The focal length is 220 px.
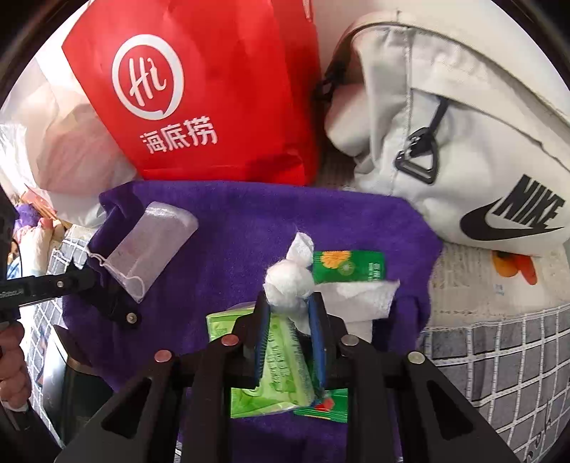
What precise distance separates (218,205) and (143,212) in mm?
123

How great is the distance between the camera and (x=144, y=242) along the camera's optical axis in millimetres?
202

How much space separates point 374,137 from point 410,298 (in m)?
0.116

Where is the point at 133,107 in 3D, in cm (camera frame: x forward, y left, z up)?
(13.2, 14.2, 12.3)

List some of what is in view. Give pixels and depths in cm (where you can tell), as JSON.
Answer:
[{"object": "light green tissue pack", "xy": [278, 370], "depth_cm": 11.0}, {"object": "white tissue", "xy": [360, 299]}, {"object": "red paper bag", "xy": [200, 89], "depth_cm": 11.8}, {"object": "white Nike bag", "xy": [463, 142], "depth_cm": 9.8}, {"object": "purple towel", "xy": [235, 228], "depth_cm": 19.9}, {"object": "white cotton ball", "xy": [289, 281], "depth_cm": 10.8}]

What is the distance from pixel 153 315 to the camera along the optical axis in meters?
0.164

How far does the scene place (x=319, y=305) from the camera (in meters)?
0.105

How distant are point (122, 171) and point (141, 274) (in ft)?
0.531

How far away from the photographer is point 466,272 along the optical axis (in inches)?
5.79

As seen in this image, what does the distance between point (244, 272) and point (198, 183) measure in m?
0.102

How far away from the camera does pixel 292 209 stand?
181 millimetres

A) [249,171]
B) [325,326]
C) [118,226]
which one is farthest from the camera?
[118,226]

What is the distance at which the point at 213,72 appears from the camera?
106 mm

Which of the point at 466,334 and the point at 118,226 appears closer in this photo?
the point at 466,334

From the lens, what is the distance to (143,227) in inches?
8.40

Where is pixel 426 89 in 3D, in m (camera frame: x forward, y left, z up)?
(0.092, -0.086, 0.096)

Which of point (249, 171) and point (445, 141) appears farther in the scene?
point (249, 171)

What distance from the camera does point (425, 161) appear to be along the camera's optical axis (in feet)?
0.403
